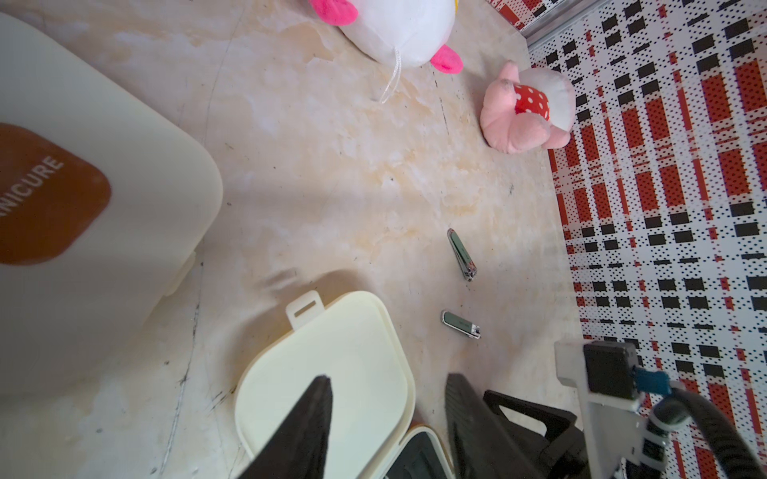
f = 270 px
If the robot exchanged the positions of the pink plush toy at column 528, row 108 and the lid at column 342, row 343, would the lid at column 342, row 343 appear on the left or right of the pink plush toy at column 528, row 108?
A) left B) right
B)
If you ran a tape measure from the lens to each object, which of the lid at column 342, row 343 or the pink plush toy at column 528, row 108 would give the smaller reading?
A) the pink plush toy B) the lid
B)
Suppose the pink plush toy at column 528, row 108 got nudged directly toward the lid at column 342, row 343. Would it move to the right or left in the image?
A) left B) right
A)
